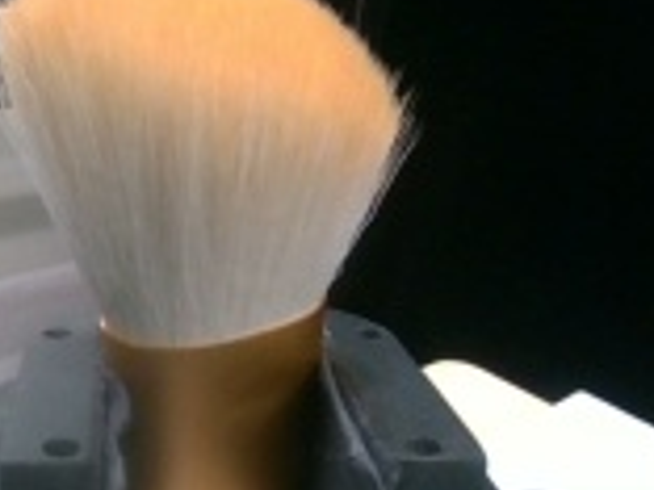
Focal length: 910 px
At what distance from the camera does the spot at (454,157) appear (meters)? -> 1.512 meters.
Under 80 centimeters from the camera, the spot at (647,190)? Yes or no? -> No.
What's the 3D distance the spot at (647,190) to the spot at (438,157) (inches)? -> 12.6 inches.
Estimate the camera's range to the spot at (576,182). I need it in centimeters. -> 139.1 centimeters.
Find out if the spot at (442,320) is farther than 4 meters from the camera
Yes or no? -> No.
